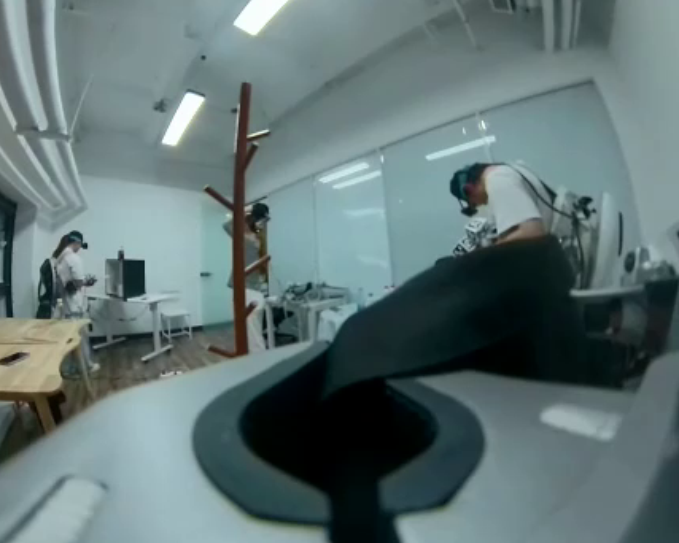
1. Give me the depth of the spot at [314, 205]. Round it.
Roughly 3.3 meters.
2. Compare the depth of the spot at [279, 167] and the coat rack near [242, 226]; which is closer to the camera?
The coat rack near [242, 226].
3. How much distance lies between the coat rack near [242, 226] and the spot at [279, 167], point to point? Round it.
Roughly 3.6 meters.
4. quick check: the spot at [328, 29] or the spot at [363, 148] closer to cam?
The spot at [328, 29].
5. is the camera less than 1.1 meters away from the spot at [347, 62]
No.
